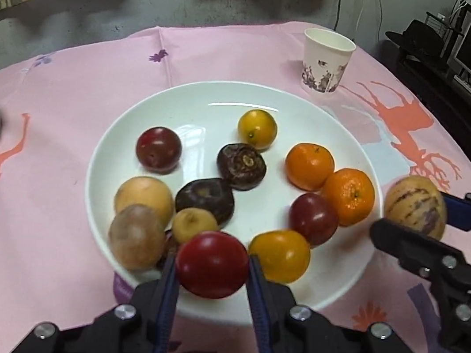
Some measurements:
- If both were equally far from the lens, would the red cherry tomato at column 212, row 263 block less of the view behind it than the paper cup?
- Yes
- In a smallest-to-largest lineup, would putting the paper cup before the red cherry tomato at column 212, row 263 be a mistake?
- Yes
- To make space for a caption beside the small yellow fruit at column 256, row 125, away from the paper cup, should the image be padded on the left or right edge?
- Left
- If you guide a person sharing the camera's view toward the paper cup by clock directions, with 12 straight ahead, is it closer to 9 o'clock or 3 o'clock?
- 3 o'clock
